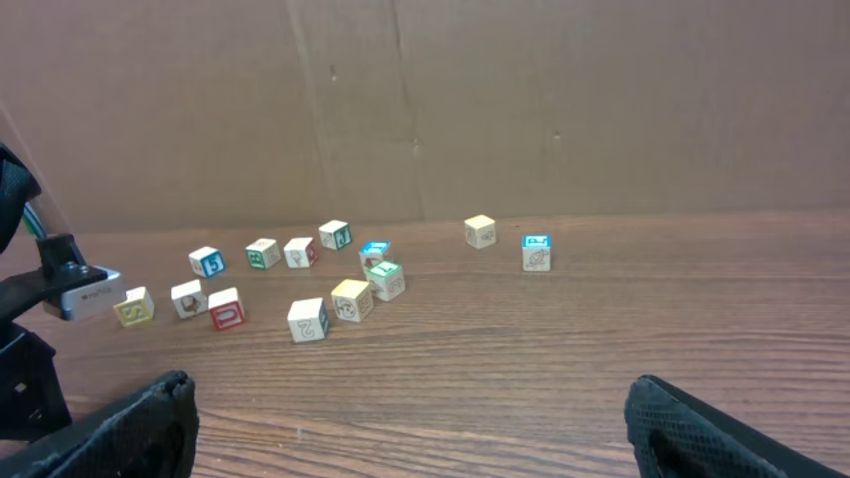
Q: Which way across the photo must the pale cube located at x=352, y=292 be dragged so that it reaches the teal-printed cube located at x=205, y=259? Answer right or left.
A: left
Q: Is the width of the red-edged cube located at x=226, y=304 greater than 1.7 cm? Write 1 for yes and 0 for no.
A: 1
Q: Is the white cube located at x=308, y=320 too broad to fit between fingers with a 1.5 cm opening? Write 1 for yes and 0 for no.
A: 1
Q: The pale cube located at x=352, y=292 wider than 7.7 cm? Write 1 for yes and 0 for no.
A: 0
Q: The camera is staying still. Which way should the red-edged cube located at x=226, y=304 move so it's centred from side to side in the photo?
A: right
